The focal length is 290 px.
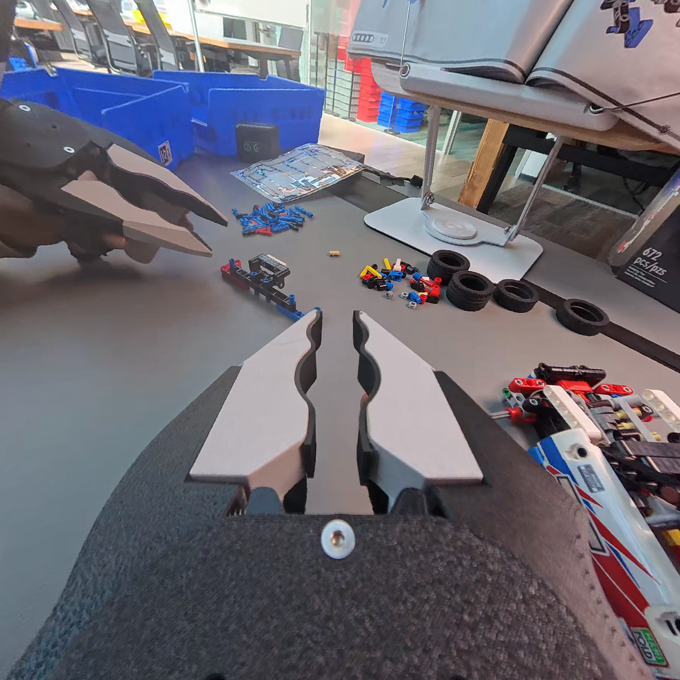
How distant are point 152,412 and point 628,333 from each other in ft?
1.437

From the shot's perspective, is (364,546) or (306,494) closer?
(364,546)

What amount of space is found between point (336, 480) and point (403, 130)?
5301 mm

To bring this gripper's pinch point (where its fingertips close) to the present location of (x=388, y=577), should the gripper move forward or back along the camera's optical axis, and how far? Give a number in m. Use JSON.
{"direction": "back", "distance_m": 0.107}

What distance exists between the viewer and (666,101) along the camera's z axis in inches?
8.20

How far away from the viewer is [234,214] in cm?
39.6

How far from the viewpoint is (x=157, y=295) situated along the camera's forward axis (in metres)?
0.266

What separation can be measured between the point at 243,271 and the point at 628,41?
0.344m

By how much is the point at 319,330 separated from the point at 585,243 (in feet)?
9.270

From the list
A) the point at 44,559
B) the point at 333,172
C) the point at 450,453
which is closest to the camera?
the point at 450,453

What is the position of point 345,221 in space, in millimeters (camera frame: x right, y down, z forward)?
(8, -171, 414)

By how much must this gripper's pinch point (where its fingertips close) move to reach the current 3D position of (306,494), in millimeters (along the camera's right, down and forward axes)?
(-19, 103, 10)

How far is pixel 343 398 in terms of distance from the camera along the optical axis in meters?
0.209

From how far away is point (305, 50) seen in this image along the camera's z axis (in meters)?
3.135

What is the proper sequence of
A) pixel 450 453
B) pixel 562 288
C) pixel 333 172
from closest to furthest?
1. pixel 450 453
2. pixel 562 288
3. pixel 333 172

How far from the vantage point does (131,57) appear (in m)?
3.184

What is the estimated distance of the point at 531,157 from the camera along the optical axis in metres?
2.995

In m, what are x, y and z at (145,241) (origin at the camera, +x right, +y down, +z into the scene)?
(-0.161, -0.081, 0.236)

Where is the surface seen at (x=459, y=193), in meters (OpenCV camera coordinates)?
(1.089, -1.327, 2.592)

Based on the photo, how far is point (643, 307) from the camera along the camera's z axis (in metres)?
0.331

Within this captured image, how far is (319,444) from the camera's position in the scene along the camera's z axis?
0.183 meters

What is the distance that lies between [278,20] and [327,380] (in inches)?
132.88

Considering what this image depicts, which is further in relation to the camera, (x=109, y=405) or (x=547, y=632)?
(x=109, y=405)

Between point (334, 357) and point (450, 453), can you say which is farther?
point (334, 357)

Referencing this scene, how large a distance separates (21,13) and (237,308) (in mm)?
2956

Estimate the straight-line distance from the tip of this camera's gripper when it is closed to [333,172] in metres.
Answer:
0.428

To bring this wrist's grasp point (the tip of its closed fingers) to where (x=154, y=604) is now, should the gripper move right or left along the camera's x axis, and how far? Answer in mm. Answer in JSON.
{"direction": "left", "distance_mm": 28}
